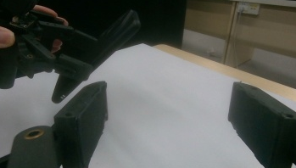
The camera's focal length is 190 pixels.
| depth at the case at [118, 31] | 0.244 m. |
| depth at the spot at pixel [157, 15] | 1.608 m. |
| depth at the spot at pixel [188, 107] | 0.353 m. |
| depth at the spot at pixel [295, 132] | 0.066 m. |
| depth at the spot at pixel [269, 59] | 2.112 m. |
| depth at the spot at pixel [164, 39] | 1.678 m. |
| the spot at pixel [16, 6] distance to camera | 0.205 m. |
